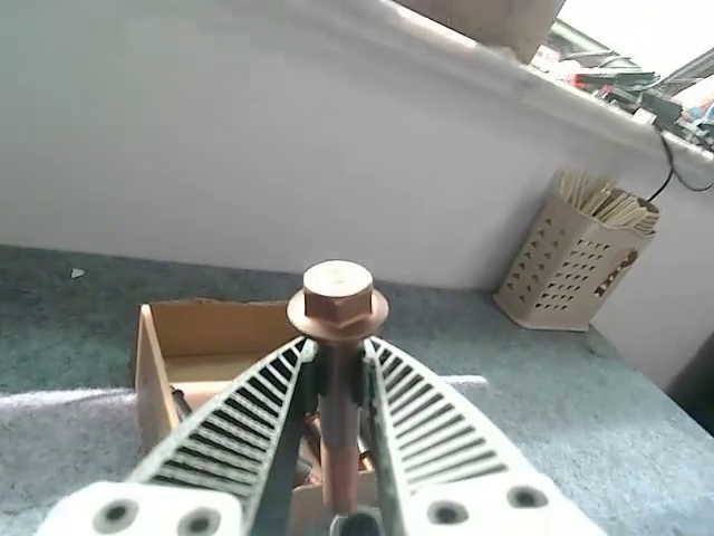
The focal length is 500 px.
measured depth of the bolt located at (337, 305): 109 mm
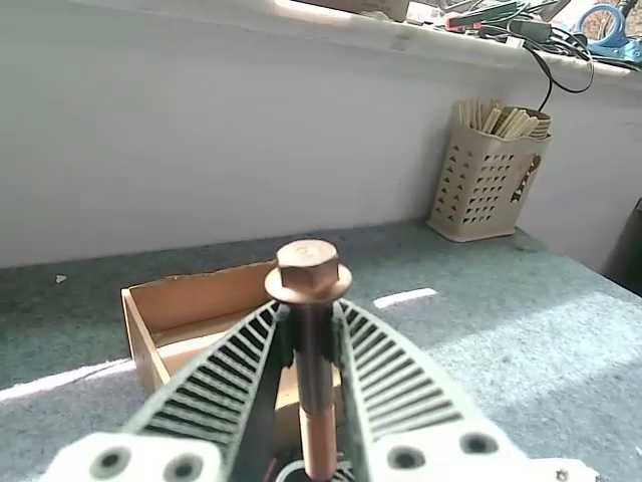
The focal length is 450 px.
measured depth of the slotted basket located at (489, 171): 628 mm
